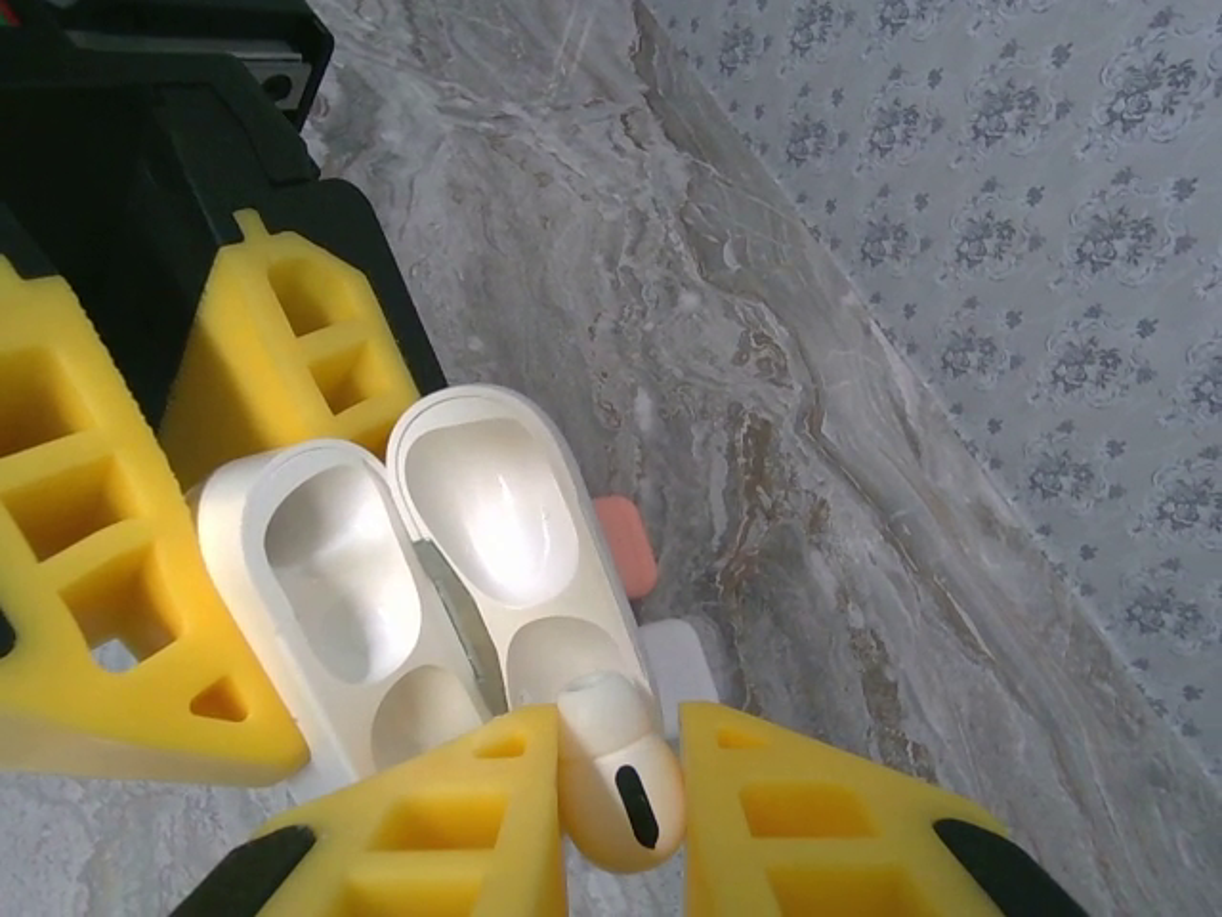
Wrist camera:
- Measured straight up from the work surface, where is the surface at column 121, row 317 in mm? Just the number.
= 269
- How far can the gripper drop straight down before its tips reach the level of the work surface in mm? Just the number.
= 280
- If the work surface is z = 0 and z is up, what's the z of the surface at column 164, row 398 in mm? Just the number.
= 266
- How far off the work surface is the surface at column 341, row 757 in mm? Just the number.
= 276
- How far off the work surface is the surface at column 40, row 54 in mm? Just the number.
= 299
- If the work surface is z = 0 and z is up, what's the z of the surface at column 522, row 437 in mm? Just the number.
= 298
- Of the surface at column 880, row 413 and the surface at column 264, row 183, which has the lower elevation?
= surface at column 880, row 413
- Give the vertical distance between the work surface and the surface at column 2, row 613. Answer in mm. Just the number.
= 288
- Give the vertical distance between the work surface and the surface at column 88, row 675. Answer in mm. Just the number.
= 283
